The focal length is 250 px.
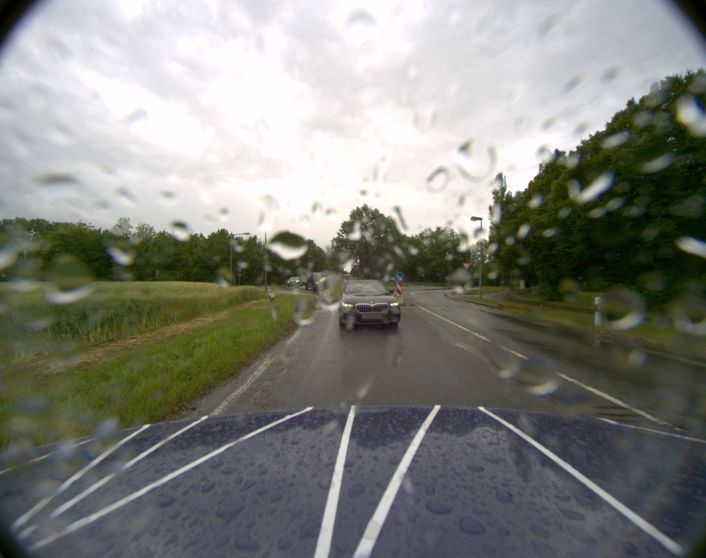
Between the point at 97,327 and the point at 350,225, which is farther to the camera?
the point at 350,225

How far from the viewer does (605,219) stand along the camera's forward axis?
12596 mm

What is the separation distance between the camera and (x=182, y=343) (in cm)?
587

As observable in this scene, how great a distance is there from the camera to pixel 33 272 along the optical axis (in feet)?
183

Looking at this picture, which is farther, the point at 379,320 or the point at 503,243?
the point at 503,243

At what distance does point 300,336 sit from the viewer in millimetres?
7131

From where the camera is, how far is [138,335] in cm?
736

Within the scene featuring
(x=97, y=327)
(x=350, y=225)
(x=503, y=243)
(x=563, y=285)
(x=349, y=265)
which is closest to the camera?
(x=97, y=327)

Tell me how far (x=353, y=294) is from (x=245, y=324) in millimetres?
3896

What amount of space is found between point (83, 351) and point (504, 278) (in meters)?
62.8

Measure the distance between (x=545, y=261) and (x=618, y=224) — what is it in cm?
392

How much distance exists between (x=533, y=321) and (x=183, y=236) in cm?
7280

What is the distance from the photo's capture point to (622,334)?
7503mm

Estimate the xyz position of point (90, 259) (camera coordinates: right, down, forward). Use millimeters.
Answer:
(-56979, -4855, 53444)

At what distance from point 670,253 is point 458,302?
30.6ft

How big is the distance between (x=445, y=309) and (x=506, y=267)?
1237 centimetres

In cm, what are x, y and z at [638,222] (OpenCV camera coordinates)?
(1248, -262, 1091)

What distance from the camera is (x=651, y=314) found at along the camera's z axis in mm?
11300

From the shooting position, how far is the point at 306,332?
7560 millimetres

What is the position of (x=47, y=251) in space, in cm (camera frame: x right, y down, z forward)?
(-6176, -600, 4986)

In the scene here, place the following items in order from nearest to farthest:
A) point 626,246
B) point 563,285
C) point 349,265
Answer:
1. point 626,246
2. point 563,285
3. point 349,265

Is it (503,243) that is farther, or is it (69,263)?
(69,263)

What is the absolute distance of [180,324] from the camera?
29.6 feet
